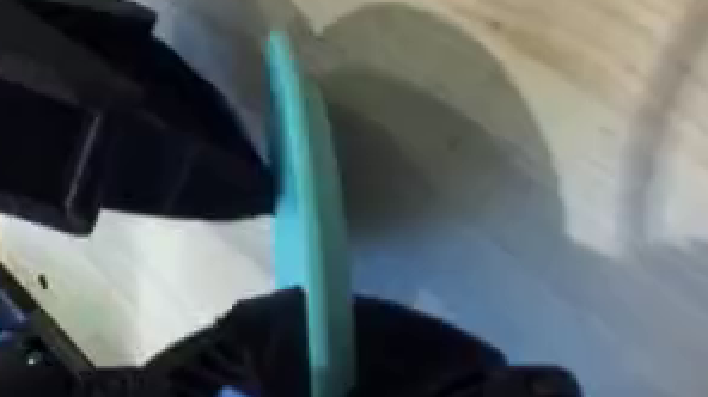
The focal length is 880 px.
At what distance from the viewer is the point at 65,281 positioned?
1.281 feet

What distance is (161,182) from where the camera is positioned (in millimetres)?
213

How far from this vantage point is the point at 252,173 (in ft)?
0.77

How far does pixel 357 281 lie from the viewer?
25.4 cm

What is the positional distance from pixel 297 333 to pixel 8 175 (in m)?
0.08

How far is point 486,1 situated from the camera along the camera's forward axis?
196 millimetres

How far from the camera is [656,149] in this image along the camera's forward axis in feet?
0.59

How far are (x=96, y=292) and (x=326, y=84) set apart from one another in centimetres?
18.4

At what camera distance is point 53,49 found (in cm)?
19.8

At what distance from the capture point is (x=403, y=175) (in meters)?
0.23

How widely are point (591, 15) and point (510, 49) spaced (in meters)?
0.02

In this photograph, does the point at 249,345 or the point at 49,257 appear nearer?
the point at 249,345

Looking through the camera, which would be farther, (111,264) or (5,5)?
(111,264)

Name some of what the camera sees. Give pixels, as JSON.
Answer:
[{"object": "plate", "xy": [307, 190]}]

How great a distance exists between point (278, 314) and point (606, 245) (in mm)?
78

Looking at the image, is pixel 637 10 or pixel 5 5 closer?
pixel 637 10

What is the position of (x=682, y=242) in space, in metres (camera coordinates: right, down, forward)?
(0.067, 0.009, 0.183)

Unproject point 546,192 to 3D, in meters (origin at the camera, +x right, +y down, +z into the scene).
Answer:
(0.043, -0.001, 0.201)
